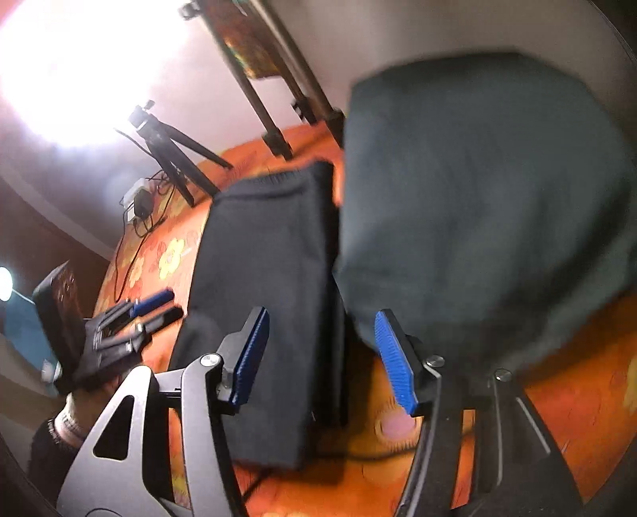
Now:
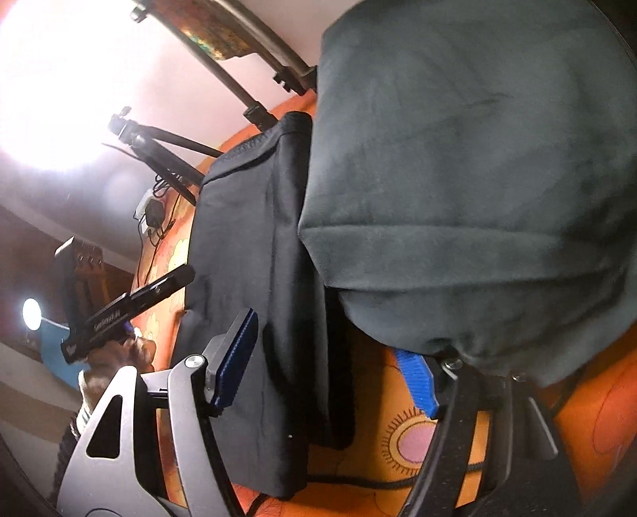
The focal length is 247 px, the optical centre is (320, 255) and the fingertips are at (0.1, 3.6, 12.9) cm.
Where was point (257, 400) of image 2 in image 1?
[269, 389]
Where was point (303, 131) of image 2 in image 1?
[328, 180]
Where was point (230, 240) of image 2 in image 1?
[248, 258]
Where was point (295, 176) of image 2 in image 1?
[322, 221]
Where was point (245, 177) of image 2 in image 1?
[268, 206]
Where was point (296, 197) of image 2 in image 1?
[324, 239]
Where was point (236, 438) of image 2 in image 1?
[248, 424]
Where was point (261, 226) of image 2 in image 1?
[284, 254]
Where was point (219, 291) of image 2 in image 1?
[233, 301]
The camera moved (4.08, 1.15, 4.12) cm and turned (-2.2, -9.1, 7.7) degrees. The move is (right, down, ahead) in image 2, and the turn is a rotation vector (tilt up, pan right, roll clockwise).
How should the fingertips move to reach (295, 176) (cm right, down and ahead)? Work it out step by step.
Same point in image 1: (322, 221)
Lens distortion: small
Corrected for the turn = (322, 221) rotated by (2.2, 9.1, -7.7) degrees = (356, 208)
Parallax in x = 356 - 295 = 61 px
Pixels from centre = 356 - 320 = 36 px
Depth = (focal length * move right - pixels from centre * move ahead) / parallax = (247 * 4.08 - 36 * 4.12) / 61 = (1007.76 - 148.32) / 61 = 859.44 / 61 = 14.1 cm
Right of the camera ~ -1.5 cm
Down from the camera ~ -4.7 cm
Offset = (right, down, depth) - fingertips = (-1.5, -4.7, 14.1) - (0.1, 3.6, 12.9) = (-1.6, -8.3, 1.2) cm
Between the fingers? no
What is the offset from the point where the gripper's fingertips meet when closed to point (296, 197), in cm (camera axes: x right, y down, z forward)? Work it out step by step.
Same point in image 1: (324, 239)
Lens distortion: small
Corrected for the turn = (324, 239) rotated by (2.2, 9.1, -7.7) degrees = (361, 226)
Parallax in x = 361 - 296 = 65 px
Pixels from centre = 361 - 320 = 41 px
Depth = (focal length * move right - pixels from centre * move ahead) / parallax = (247 * 4.08 - 41 * 4.12) / 65 = (1007.76 - 168.92) / 65 = 838.84 / 65 = 12.9 cm
Right of the camera = (x - centre x) * depth / focal length = (296 - 320) * 12.9 / 247 = -1.3 cm
Down from the camera = (y - centre y) * depth / focal length = (197 - 255) * 12.9 / 247 = -3.0 cm
Offset = (right, down, depth) - fingertips = (-1.3, -3.0, 12.9) - (0.1, 3.6, 12.9) = (-1.4, -6.6, 0.0) cm
Between the fingers? no
